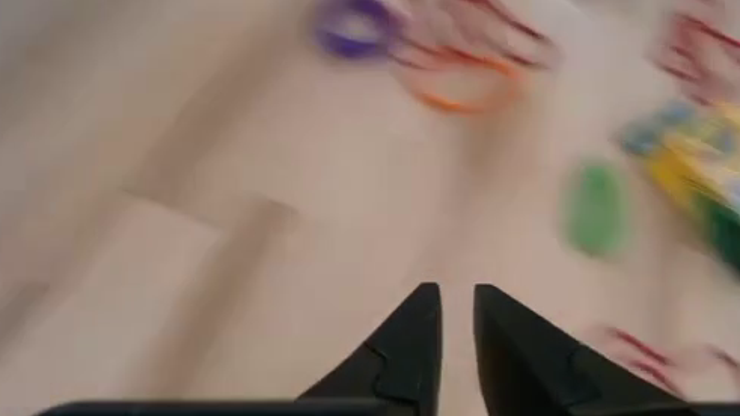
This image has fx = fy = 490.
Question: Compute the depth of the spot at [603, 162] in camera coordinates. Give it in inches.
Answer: Depth: 11.2 in.

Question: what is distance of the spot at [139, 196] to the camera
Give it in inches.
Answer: Estimated at 9.1 in.

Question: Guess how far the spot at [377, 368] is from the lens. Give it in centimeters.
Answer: About 6.7 cm.

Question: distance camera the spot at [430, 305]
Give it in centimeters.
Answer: 9.2 cm.

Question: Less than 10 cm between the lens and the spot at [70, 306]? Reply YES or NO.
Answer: NO

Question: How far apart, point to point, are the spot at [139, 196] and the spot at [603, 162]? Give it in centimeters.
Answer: About 25.3 cm.

